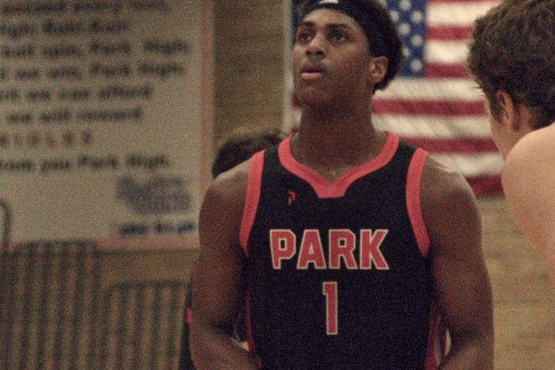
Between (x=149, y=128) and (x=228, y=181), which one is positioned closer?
(x=228, y=181)

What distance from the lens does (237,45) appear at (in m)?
19.1

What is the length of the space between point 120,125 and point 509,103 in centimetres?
1481

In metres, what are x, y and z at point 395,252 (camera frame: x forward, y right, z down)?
(5.95, 0.30, 0.17)

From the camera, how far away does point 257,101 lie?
62.4ft

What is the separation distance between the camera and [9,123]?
19.6 metres

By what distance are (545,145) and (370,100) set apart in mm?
2406

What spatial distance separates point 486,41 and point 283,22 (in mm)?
14393

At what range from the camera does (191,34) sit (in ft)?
62.9

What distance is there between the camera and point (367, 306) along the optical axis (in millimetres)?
5917

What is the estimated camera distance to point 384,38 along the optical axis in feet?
21.3

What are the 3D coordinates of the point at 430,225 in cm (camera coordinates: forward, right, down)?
(597, 39, 10)

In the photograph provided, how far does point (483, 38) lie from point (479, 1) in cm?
1373

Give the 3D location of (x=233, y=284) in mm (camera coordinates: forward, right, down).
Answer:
(6177, -115, 260)

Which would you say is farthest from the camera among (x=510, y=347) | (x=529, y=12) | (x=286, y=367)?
(x=510, y=347)

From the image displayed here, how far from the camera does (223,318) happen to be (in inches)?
245

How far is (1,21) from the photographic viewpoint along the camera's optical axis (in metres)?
19.7

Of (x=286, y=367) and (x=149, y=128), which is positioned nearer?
(x=286, y=367)

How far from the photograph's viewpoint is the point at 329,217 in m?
6.02

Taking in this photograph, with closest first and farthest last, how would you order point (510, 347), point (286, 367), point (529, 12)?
point (529, 12)
point (286, 367)
point (510, 347)

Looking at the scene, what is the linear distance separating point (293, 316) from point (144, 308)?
13237 mm

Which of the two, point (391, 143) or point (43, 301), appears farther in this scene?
point (43, 301)

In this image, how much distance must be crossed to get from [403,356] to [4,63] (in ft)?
46.0
